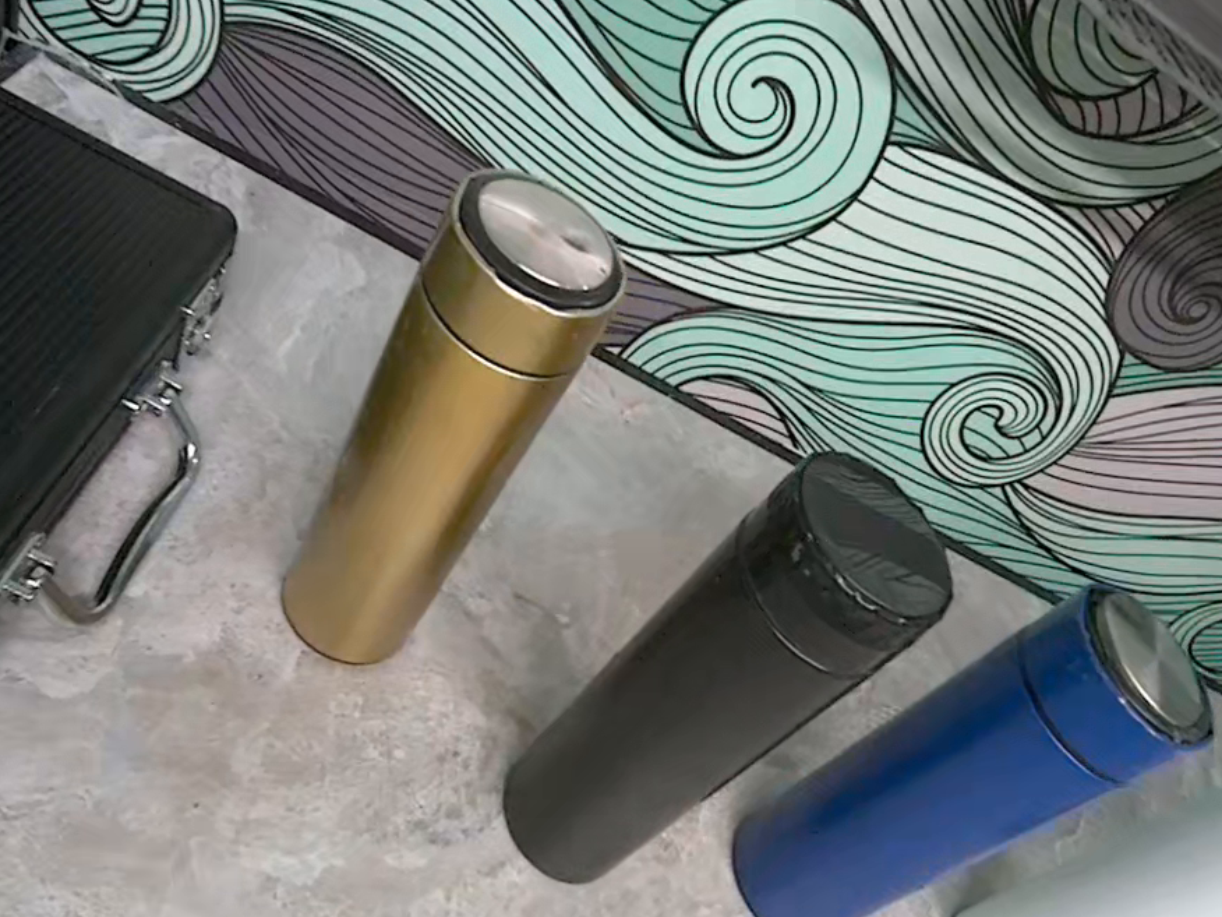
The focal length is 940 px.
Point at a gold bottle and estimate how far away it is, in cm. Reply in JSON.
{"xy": [519, 284], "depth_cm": 28.8}
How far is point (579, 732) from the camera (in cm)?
38.2
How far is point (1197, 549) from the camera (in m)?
0.776
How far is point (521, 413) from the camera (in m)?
0.328
